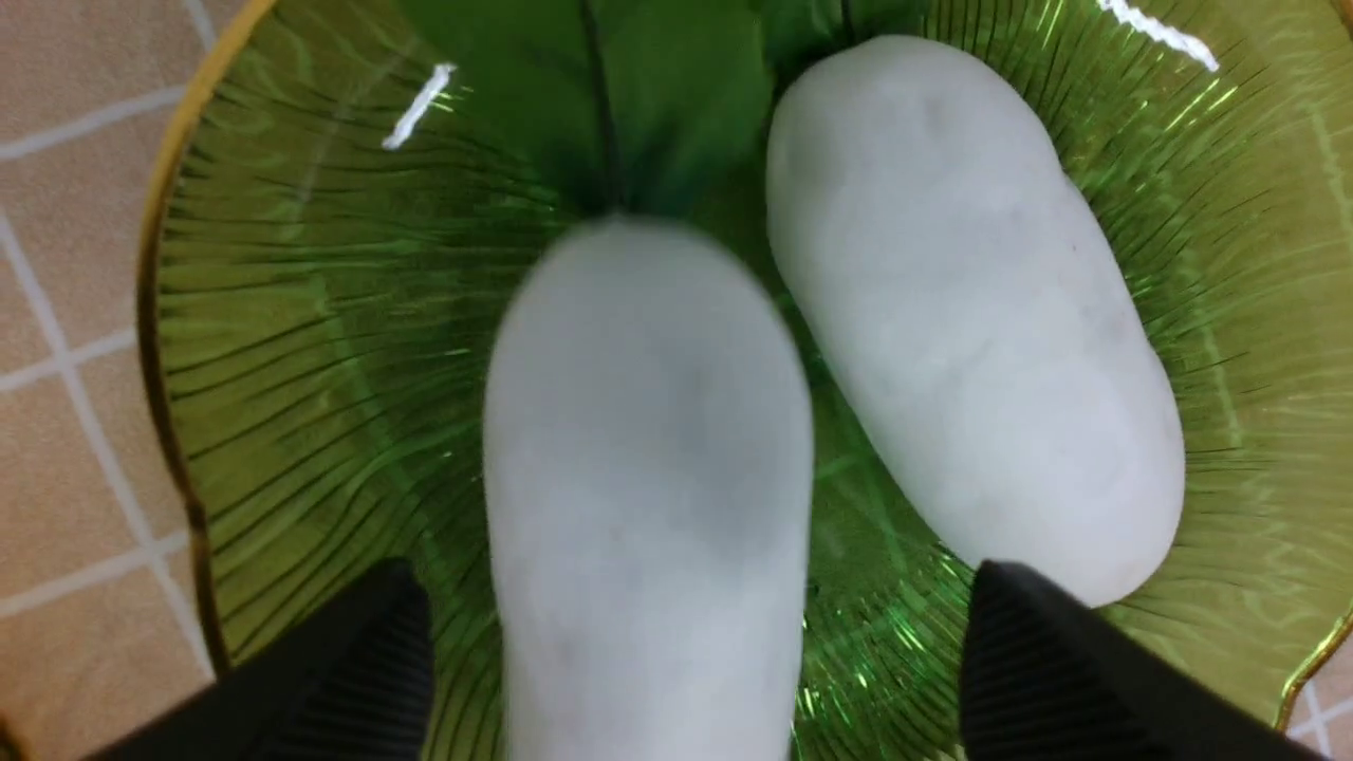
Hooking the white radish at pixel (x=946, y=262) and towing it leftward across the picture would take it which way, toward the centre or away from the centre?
Toward the centre.
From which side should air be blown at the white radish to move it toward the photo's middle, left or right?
Right.
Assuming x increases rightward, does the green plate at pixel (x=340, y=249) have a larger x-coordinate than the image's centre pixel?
No.
